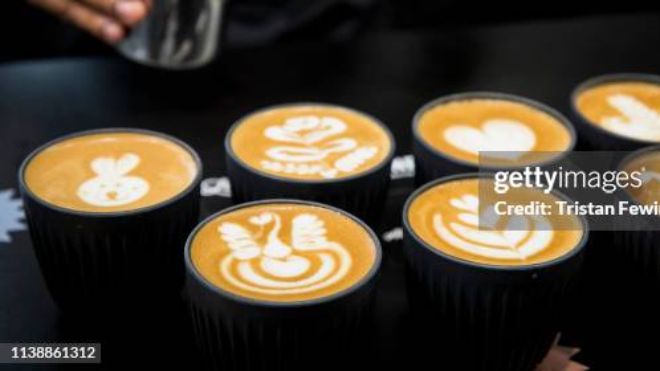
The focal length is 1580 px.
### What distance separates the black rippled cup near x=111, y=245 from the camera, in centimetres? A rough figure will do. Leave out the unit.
76

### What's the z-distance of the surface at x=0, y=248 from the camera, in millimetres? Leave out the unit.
834

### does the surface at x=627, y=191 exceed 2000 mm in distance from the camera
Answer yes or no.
No.

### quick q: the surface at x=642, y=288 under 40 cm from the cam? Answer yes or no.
No.

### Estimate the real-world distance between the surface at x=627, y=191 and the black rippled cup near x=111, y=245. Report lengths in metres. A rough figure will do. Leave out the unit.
0.26

